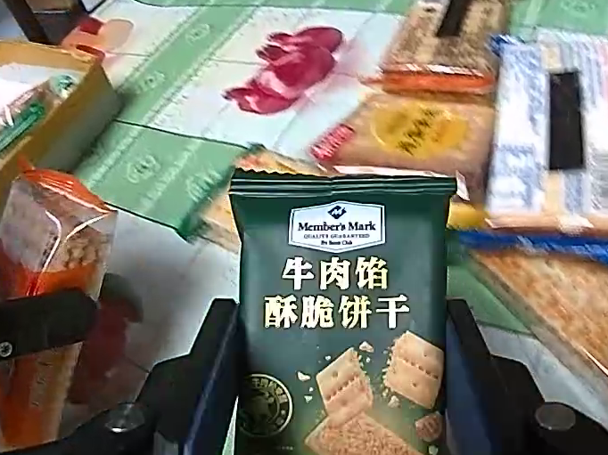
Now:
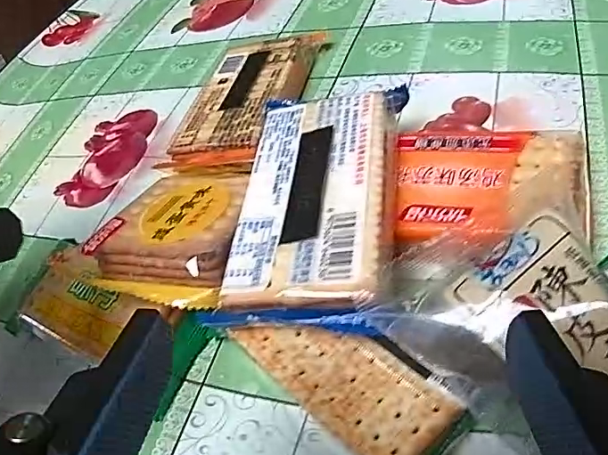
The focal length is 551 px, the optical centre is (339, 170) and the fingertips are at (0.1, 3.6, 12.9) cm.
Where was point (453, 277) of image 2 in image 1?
out of view
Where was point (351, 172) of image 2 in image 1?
[605, 114]
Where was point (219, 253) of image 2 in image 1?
[478, 173]
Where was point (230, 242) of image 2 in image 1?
[488, 163]
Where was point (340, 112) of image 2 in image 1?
[582, 58]
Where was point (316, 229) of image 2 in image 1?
[581, 162]
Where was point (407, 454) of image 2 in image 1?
out of view
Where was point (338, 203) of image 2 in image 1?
[599, 141]
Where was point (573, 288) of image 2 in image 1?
out of view
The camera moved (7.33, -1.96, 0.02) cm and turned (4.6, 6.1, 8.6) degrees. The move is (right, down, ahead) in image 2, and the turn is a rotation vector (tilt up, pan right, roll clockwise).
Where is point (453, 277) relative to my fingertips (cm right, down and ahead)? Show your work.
Same point in image 1: out of view, so can't triangulate
Depth by eye ≈ 15.3 cm
Right of the camera = (x - centre x) × depth / focal length = (453 - 339) × 15.3 / 551 = 3.2 cm
Down from the camera = (y - centre y) × depth / focal length = (277 - 170) × 15.3 / 551 = 3.0 cm
Offset = (right, down, depth) - fingertips = (3.2, 3.0, 15.3) - (0.1, 3.6, 12.9) = (3.1, -0.6, 2.4) cm
Between the fingers? no
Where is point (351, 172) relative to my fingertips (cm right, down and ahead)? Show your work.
Same point in image 1: (605, 114)
Lens distortion: too large to triangulate
Depth by eye ≈ 20.3 cm
Right of the camera = (x - centre x) × depth / focal length = (351 - 339) × 20.3 / 551 = 0.4 cm
Down from the camera = (y - centre y) × depth / focal length = (172 - 170) × 20.3 / 551 = 0.1 cm
Offset = (right, down, depth) - fingertips = (0.4, 0.1, 20.3) - (0.1, 3.6, 12.9) = (0.3, -3.5, 7.4) cm
Between the fingers? no
